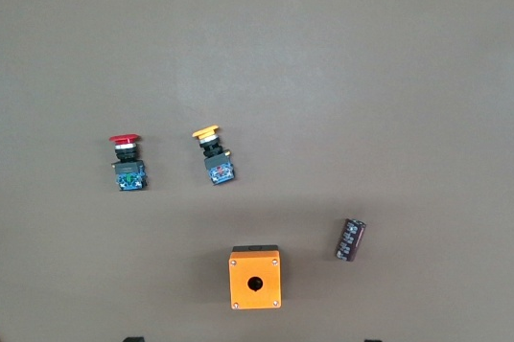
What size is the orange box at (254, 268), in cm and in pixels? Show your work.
Actual span ~ 9.3 cm
Edges: (254, 245), (255, 307)
Span in pixels = sqrt((255 - 254)**2 + (307 - 245)**2) = 62 px
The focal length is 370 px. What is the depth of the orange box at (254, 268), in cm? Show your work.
Distance = focal length * actual span / span in pixels = 370 * 9.3 / 62 = 55.5 cm
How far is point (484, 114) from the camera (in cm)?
55.6
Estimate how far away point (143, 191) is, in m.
0.56
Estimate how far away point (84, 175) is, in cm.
54.9
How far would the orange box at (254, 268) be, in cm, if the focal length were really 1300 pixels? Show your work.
Distance = focal length * actual span / span in pixels = 1300 * 9.3 / 62 = 195.0 cm
